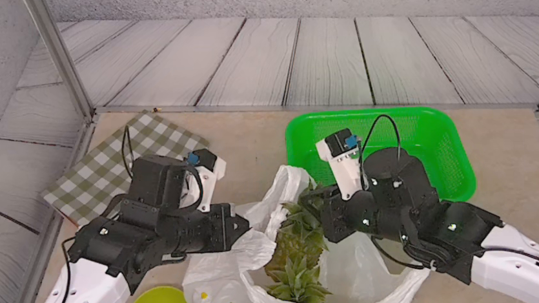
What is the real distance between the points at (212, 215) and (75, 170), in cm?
57.4
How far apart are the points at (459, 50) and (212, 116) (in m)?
0.621
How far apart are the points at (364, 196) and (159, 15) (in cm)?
67.4
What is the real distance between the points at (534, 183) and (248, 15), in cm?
73.5
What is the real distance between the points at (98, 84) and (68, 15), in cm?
20.0
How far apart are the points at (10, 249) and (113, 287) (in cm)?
57.3
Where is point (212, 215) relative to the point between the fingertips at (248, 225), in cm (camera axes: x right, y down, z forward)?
-4.2, -2.8, -9.0
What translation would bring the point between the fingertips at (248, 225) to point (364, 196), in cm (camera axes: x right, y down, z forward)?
16.6, -5.6, -10.6
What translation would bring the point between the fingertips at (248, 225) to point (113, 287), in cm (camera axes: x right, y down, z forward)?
-11.3, 1.9, -27.0
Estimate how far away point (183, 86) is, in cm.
122.7
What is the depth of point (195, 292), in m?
0.802
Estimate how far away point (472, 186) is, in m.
0.974
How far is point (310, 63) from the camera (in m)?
1.172
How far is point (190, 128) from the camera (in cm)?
121.3
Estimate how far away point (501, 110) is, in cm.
125.5
